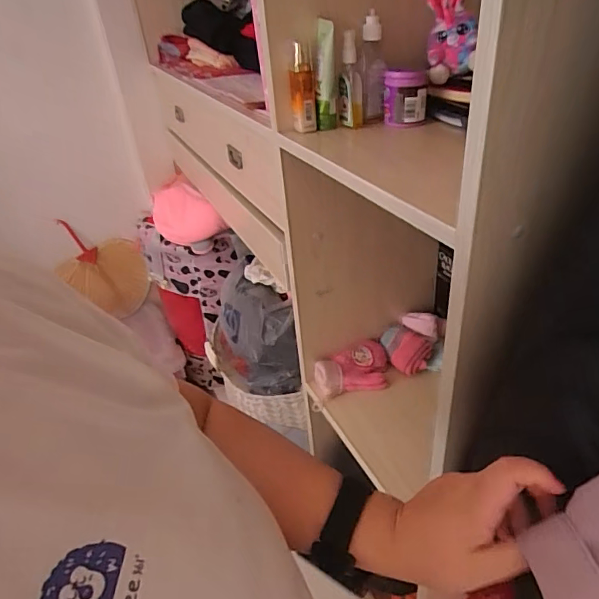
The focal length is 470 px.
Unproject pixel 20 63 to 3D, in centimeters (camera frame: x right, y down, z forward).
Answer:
(-64.8, -56.1, 120.1)

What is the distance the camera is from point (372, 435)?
2.890 ft

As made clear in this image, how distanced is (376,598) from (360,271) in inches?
28.56

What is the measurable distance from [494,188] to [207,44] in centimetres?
117.2

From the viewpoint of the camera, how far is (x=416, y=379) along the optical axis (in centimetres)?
97.5

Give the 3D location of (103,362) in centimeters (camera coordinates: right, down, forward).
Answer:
(-9.5, 3.2, 24.7)

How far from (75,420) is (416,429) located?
0.751m

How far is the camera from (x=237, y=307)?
1095mm

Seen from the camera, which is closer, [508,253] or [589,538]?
[589,538]

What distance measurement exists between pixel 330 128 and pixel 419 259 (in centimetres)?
36.2

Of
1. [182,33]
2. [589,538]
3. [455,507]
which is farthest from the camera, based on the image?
[182,33]

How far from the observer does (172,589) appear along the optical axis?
214mm

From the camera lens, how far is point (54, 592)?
7.27 inches

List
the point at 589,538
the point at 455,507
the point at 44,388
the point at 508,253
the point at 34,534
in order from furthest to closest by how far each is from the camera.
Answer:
the point at 508,253 → the point at 455,507 → the point at 589,538 → the point at 44,388 → the point at 34,534

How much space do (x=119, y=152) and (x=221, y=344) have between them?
0.806m

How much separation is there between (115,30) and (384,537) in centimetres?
157.8

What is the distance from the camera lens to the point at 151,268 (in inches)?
60.20

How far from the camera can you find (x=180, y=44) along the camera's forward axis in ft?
4.574

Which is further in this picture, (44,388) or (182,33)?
(182,33)

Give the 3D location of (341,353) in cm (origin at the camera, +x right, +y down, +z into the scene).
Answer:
(9.9, 11.6, 98.6)

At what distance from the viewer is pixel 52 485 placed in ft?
0.641

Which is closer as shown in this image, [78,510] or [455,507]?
[78,510]

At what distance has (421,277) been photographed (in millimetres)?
980
